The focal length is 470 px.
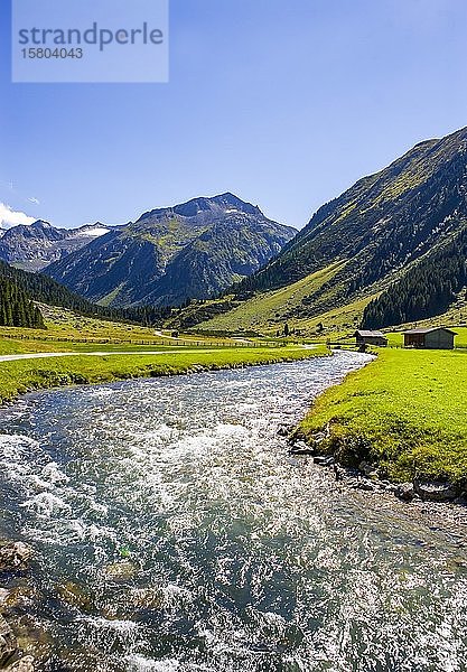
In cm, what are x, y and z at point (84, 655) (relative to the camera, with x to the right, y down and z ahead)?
(-412, 885, 1295)

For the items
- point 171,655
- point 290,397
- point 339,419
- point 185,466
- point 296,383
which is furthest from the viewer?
point 296,383

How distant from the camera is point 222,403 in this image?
51.1 meters

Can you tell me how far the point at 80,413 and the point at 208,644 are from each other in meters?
34.8

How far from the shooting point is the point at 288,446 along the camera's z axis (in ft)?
112

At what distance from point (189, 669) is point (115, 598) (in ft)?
13.3

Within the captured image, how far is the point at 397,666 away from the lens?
12.9 metres

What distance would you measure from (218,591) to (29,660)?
6.27 metres

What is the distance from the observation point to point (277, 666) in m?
12.9

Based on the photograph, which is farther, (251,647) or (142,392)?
(142,392)

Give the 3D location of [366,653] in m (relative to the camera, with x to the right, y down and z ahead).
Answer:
(3.82, 9.11, 13.41)

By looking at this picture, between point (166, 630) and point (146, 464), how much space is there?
16.2m

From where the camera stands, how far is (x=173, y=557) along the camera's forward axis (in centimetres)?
1848

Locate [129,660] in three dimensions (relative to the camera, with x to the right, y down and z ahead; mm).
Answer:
(-2894, 9007, 12992)

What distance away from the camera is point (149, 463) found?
30266mm

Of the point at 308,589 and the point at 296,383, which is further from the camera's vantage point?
the point at 296,383

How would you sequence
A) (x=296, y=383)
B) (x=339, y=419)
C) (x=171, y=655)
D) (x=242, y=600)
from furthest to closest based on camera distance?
(x=296, y=383), (x=339, y=419), (x=242, y=600), (x=171, y=655)

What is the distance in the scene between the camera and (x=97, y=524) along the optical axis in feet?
70.4

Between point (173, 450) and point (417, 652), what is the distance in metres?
21.8

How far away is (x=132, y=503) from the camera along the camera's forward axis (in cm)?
2377

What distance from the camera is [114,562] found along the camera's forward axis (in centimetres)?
1802

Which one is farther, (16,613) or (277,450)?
(277,450)

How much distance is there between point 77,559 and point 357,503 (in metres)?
13.5
